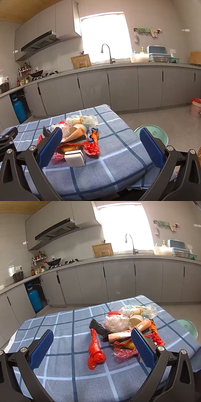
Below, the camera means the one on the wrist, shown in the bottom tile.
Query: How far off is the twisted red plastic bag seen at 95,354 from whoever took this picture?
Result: 25.1 cm.
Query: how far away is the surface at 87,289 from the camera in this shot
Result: 149.4 cm.
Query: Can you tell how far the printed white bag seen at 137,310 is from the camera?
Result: 37.2 cm.
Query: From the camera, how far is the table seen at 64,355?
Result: 29.5 cm.
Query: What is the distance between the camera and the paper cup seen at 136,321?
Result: 34.8 cm.
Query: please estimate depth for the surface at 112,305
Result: 58.3 cm.
